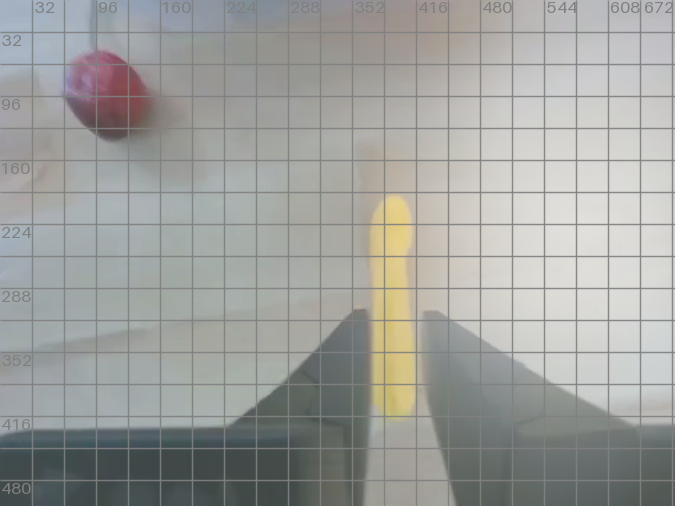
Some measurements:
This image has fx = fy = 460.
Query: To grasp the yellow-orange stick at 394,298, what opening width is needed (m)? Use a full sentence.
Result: Measured across, the yellow-orange stick at 394,298 comes to 0.011 m.
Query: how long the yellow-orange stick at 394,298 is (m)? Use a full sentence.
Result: A ruler laid along the yellow-orange stick at 394,298 would read about 0.065 m.
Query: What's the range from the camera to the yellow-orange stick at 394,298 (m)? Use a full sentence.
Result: The z-distance from the camera to the yellow-orange stick at 394,298 is 0.133 m.
